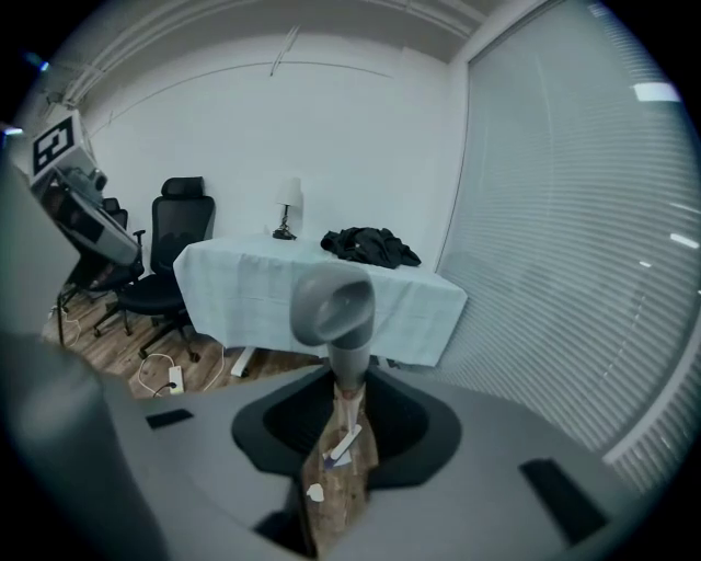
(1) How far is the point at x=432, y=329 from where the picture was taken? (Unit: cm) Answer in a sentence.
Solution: The range from the camera to the point at x=432, y=329 is 71.8 centimeters.
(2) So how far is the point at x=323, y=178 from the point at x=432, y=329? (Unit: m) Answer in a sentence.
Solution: The direct distance between the point at x=323, y=178 and the point at x=432, y=329 works out to 1.087 meters.
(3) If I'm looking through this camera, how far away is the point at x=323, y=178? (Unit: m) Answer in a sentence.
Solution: From the lens, the point at x=323, y=178 is about 0.962 meters away.
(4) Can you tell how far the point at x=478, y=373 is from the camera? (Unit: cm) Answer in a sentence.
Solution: The range from the camera to the point at x=478, y=373 is 55.2 centimeters.
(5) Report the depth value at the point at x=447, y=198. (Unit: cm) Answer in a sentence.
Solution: The distance from the camera to the point at x=447, y=198 is 87.8 centimeters.
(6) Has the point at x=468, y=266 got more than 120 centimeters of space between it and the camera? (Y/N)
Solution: N
